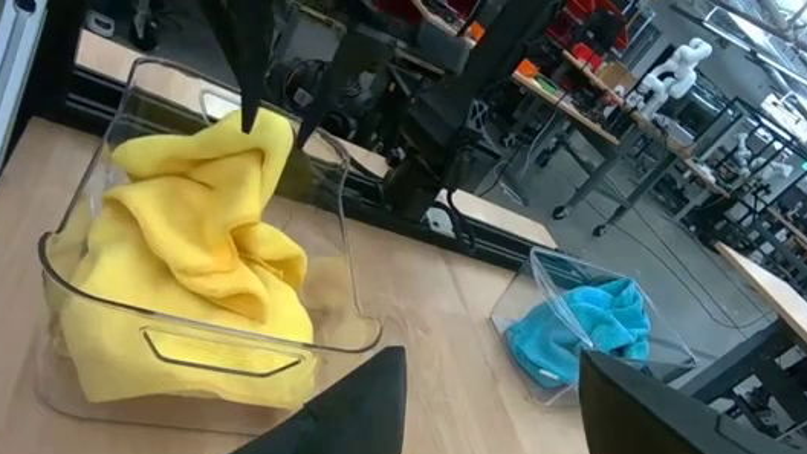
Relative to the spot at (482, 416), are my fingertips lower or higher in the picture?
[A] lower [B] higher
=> B
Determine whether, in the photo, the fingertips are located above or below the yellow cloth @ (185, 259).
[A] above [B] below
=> B
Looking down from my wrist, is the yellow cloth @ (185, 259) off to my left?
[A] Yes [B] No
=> A
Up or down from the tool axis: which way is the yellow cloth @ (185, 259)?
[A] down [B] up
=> A
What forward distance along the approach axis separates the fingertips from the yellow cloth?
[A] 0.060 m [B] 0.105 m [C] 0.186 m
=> C
